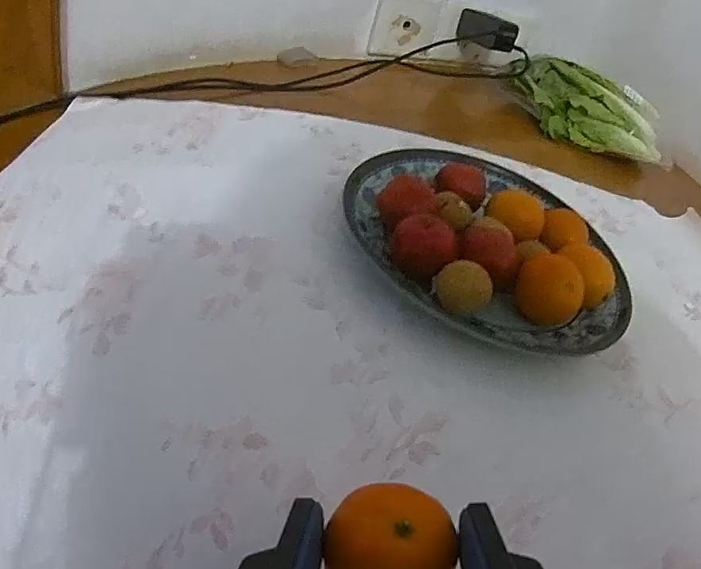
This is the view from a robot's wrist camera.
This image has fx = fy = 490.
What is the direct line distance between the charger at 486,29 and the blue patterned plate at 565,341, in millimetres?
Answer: It's about 455 mm.
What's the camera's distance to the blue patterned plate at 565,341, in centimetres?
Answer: About 22.4 cm from the camera.
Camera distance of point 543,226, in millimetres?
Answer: The camera is 270 mm from point 543,226.
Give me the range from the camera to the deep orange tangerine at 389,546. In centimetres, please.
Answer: It's roughly 9.9 cm from the lens.
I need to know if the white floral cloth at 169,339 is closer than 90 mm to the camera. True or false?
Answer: false
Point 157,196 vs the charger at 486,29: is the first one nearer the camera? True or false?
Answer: true
